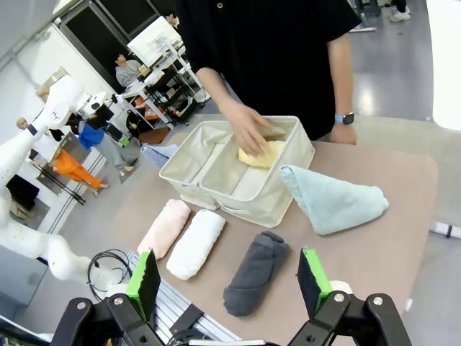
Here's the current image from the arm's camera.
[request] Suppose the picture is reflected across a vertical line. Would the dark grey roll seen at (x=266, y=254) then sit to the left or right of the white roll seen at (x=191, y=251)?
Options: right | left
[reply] left
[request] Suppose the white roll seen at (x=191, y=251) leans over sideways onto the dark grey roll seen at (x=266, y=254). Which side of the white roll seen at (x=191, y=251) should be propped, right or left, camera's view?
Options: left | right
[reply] right
